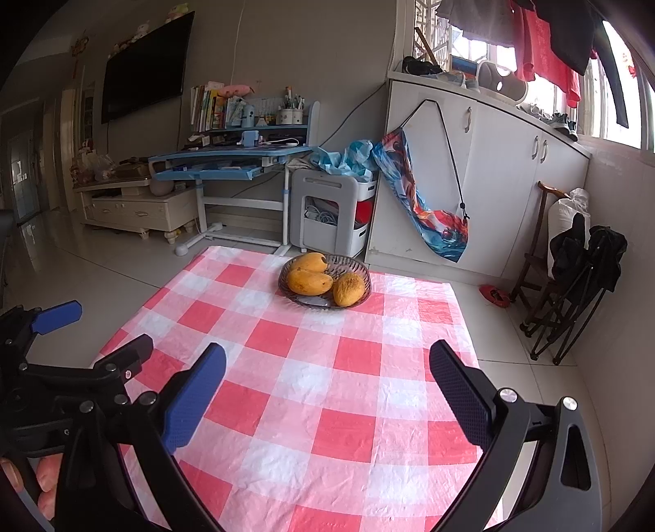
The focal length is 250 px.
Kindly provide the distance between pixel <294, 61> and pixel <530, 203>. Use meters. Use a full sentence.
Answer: The distance from pixel <294, 61> to pixel <530, 203> is 1.474 m.
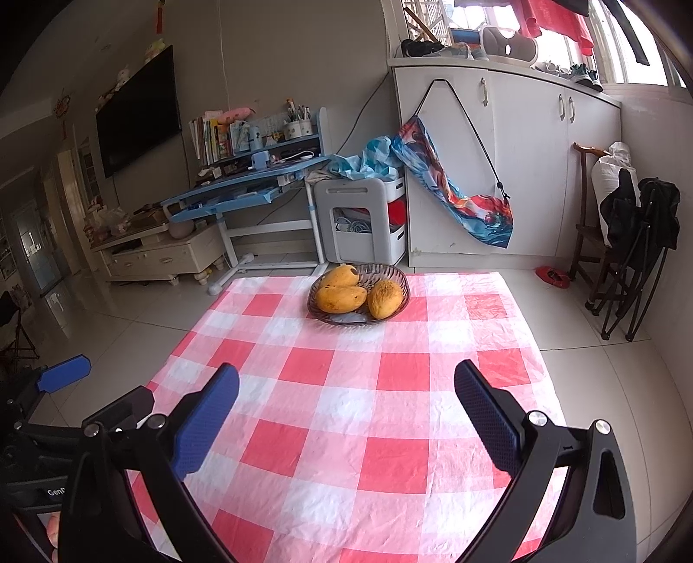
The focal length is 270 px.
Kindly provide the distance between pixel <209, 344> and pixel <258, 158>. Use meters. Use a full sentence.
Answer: The distance from pixel <209, 344> to pixel <258, 158> is 0.913 m.
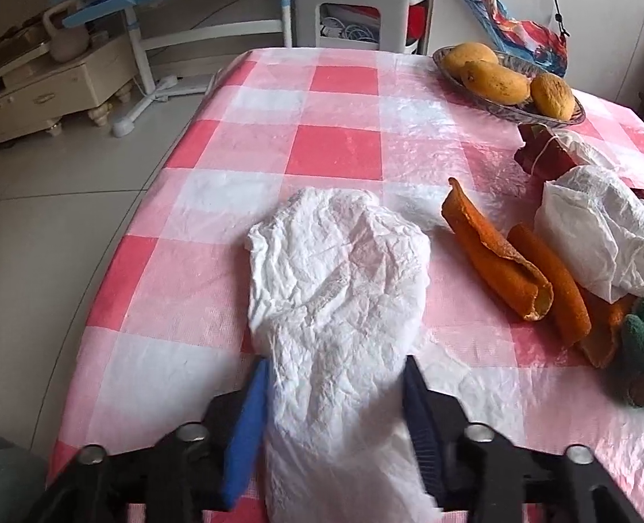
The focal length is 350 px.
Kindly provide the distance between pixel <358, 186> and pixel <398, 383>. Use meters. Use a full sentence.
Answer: The distance from pixel <358, 186> to pixel <398, 383> is 0.114 m.
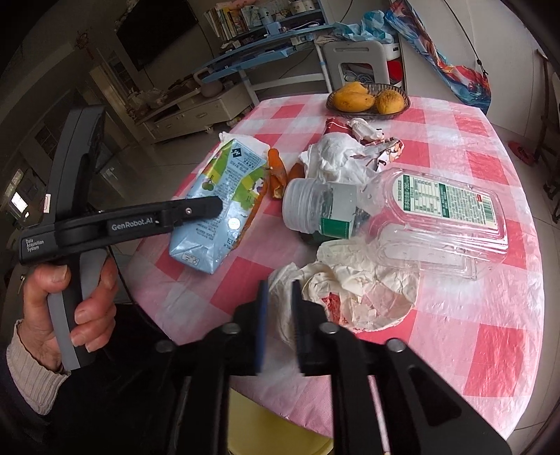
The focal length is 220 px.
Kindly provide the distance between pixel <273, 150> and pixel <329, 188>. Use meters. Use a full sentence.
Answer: The distance from pixel <273, 150> to pixel <329, 188> is 0.153 m.
